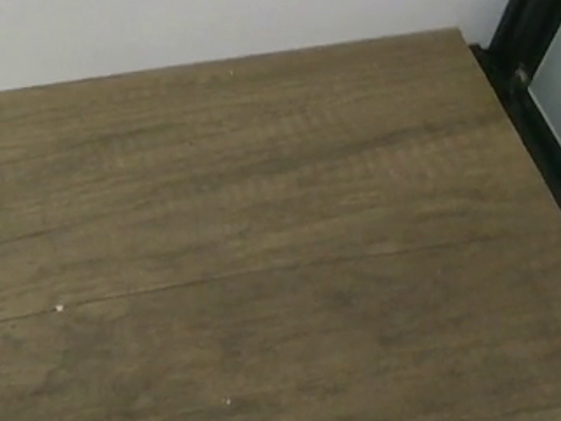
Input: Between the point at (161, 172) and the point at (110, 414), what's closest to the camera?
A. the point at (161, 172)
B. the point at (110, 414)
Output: B
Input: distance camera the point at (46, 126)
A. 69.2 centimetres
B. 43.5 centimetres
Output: B
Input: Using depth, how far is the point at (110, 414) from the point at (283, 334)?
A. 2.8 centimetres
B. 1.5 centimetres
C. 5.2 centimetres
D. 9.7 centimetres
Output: D
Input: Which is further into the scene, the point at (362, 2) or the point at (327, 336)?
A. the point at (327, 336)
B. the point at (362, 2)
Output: B
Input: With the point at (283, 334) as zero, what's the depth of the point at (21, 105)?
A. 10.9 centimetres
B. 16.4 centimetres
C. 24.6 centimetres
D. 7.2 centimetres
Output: D
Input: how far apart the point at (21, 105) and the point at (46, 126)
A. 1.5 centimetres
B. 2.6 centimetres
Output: B
